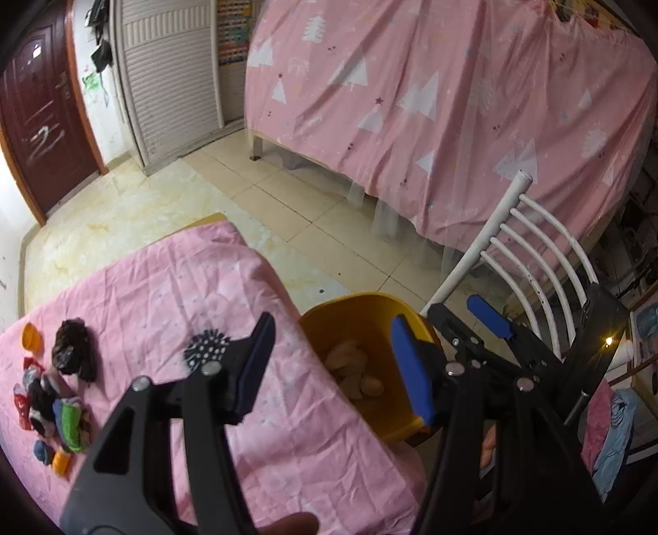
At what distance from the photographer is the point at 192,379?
6.7 centimetres

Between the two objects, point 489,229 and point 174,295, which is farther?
point 489,229

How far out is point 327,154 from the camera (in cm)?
123.7

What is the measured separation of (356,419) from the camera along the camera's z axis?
0.19m

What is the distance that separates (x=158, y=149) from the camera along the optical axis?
4.777 ft

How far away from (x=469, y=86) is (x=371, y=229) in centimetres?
89.1

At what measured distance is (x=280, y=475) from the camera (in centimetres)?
14.5

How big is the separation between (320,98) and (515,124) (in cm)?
92.0

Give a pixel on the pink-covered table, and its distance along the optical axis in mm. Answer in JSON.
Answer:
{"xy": [164, 288], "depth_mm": 231}

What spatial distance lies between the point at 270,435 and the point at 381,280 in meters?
1.06

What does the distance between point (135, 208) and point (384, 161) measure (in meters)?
1.58

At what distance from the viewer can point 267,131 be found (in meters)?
1.39

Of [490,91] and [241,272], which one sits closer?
[241,272]

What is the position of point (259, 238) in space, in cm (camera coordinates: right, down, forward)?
(-37.5, -10.8, 125.6)

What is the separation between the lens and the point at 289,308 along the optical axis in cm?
27.2

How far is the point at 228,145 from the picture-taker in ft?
5.87

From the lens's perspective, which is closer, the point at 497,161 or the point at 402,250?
the point at 497,161

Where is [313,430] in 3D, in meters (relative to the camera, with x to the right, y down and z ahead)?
(-0.016, 0.137, 0.171)
